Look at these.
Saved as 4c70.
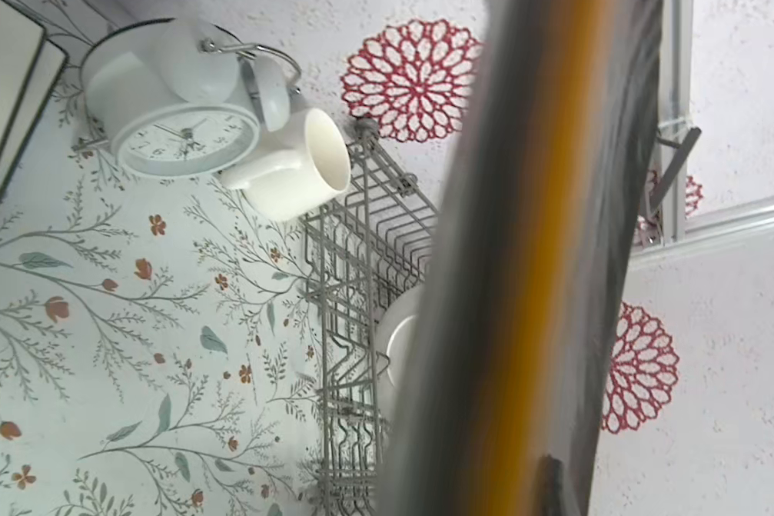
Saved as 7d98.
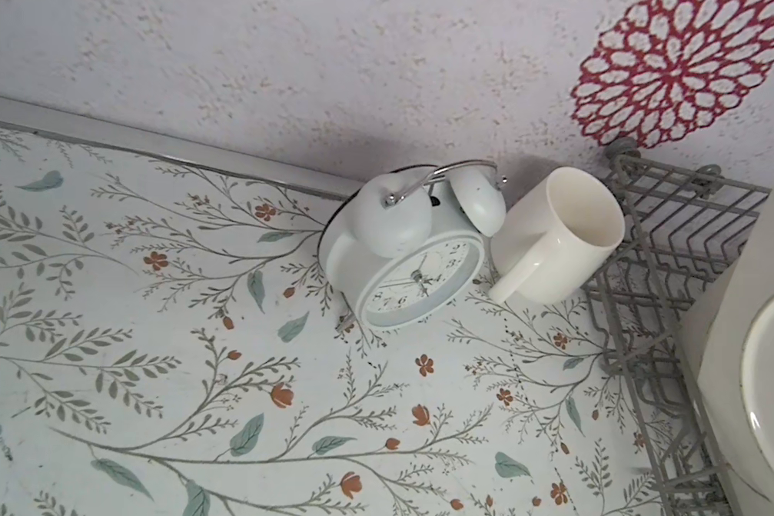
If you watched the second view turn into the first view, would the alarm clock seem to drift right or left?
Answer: left
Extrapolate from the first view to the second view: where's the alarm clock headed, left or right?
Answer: right
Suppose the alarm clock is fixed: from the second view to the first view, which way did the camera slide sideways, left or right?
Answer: right
